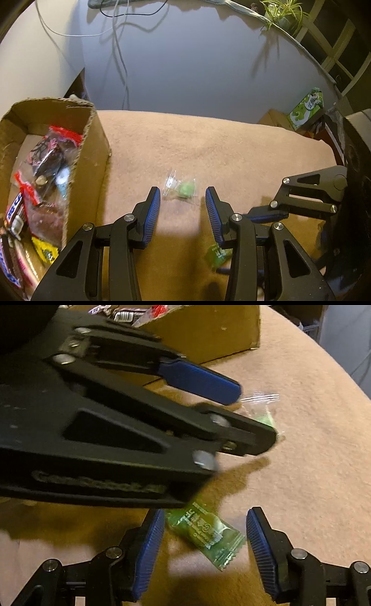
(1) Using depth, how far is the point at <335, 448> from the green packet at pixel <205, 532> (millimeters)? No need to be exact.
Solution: 98 mm.
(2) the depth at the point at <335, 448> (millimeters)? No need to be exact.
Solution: 118 mm.
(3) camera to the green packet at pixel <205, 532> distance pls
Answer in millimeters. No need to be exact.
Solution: 123 mm.
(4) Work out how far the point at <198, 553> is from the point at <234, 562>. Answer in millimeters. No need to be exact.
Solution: 22 mm.
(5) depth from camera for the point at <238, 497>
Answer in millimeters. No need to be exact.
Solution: 127 mm.
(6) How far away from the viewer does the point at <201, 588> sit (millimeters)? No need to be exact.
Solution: 112 mm.
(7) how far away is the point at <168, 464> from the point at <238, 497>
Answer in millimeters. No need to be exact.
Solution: 76 mm.
